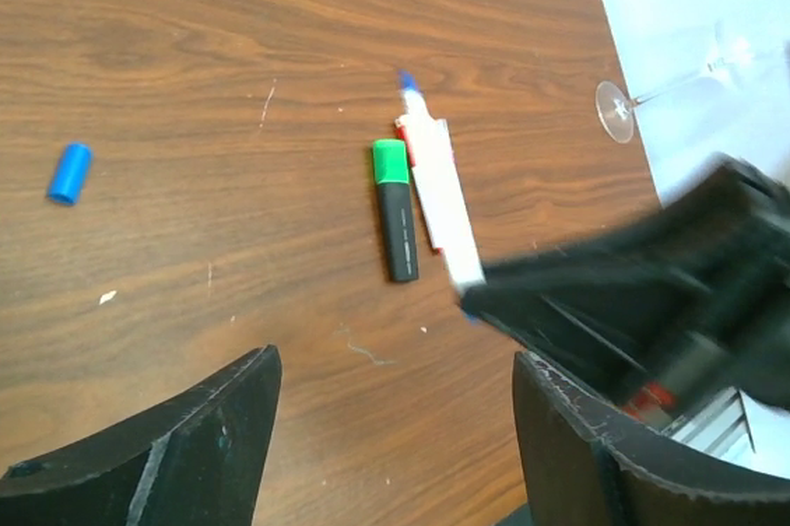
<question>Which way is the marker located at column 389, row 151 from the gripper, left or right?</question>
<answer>Left.</answer>
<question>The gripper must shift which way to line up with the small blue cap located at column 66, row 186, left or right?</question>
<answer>Left.</answer>
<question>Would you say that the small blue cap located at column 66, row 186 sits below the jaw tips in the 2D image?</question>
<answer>No.</answer>
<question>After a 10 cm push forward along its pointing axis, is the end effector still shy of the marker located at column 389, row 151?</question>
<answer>Yes.</answer>
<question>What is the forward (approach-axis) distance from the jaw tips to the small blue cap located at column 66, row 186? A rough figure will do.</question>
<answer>13 cm.</answer>
